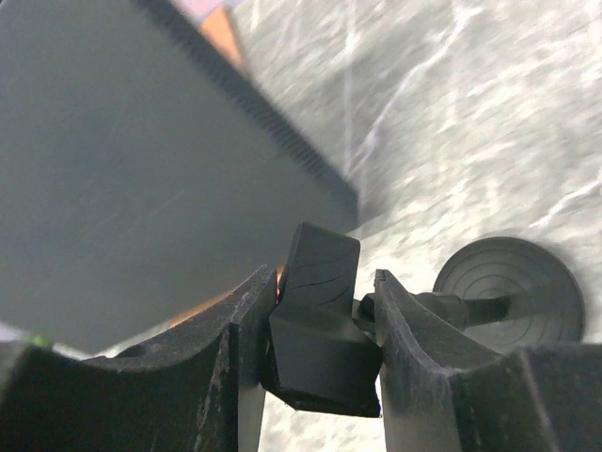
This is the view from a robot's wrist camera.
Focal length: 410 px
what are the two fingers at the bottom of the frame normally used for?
They're gripper fingers, used to grasp and hold objects.
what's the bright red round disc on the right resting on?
The disc is black, not red; it's on the veined grey surface.
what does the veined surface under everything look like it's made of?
Marble, or a marble-look material.
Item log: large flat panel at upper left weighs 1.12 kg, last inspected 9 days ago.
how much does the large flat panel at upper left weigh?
The panel weighs 1.12 kg according to the item log.
Is distance camera to the point at (135,30) smaller than 11 cm? Return a boolean.
false
Less than 5 cm from the camera: is that where the spot at (322,330) is? Return a boolean.
false
